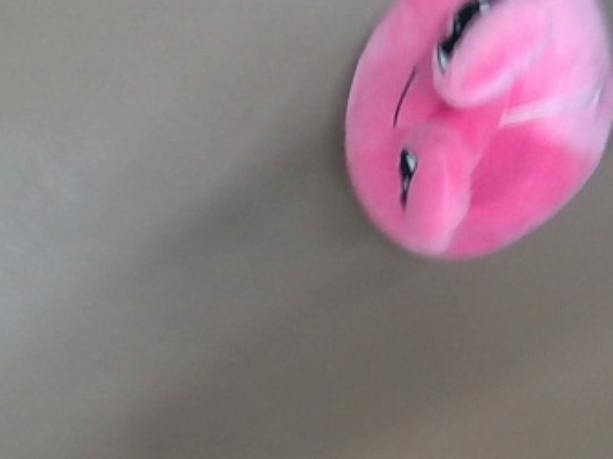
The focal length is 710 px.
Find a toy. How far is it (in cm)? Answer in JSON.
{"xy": [485, 94], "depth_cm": 32.8}
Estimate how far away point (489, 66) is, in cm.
31.8
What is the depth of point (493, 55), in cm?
31.7
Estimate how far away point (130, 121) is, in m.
0.537
